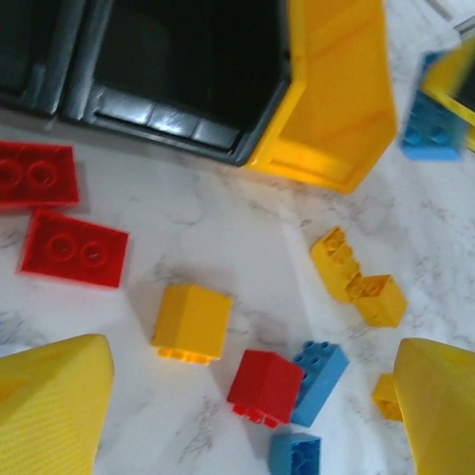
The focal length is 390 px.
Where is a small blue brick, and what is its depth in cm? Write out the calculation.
Position in the image: (294, 455)
Endpoints: (270, 454), (319, 454)
Span in the image = 319 - 270 = 49 px
Real span ≈ 3.6 cm
Distance from the camera = focal length × real span / span in the image = 390 × 3.6 / 49 = 28.7 cm
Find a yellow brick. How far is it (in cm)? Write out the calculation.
Position in the image: (190, 331)
Endpoints: (184, 360), (200, 286)
Span in the image = √((200 - 184)² + (360 - 286)²) = 76 px
Real span ≈ 4.3 cm
Distance from the camera = focal length × real span / span in the image = 390 × 4.3 / 76 = 22.1 cm
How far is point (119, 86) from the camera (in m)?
0.202
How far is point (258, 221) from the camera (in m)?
0.308
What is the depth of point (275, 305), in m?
0.306
